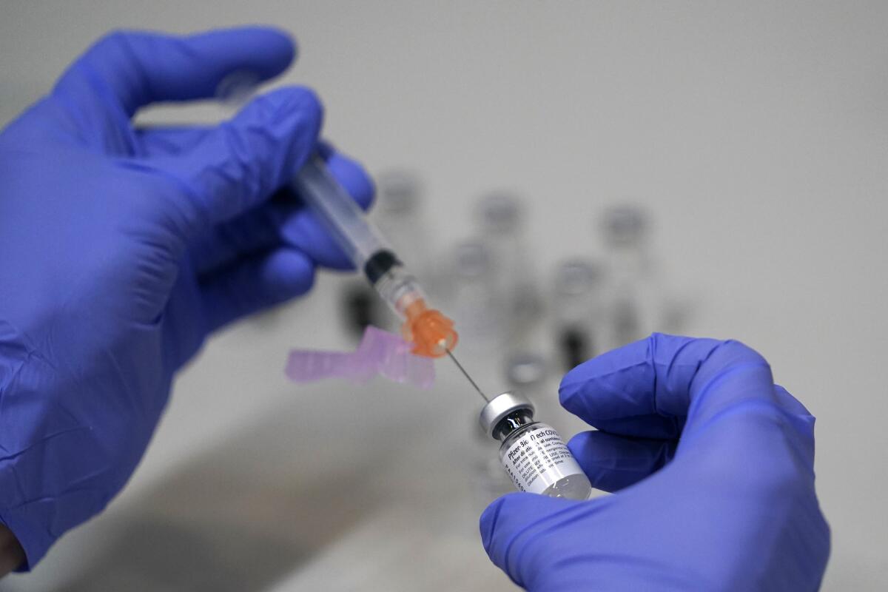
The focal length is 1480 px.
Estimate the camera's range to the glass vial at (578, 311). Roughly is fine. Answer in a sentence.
The glass vial at (578, 311) sits about 44 cm away.
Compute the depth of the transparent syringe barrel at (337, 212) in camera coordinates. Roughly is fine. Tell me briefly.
Somewhere near 39 cm.
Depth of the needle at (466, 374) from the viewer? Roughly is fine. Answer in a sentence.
Its depth is about 34 cm.
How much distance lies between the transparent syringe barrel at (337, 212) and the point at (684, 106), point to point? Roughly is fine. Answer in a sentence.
My estimate is 17 cm.
